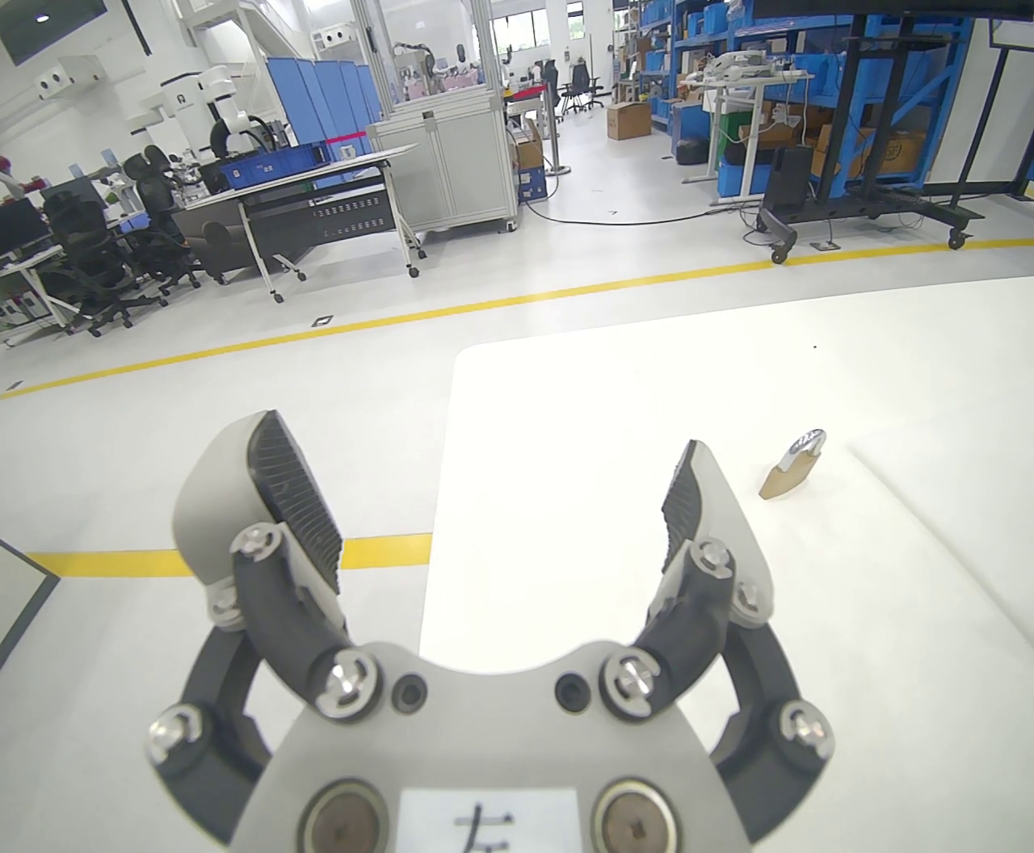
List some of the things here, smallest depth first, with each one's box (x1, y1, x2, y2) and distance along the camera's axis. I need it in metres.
brass padlock: [759, 429, 826, 500]; 0.284 m
white folding table: [420, 279, 1034, 853]; 0.368 m
black rolling stand: [756, 15, 983, 263]; 1.988 m
blue plastic bin: [221, 142, 333, 189]; 2.216 m
blue plastic bin: [717, 158, 771, 198]; 2.670 m
blue plastic bin: [687, 12, 704, 38]; 3.306 m
blue plastic bin: [518, 166, 547, 201]; 3.441 m
cardboard box: [607, 102, 652, 140]; 4.734 m

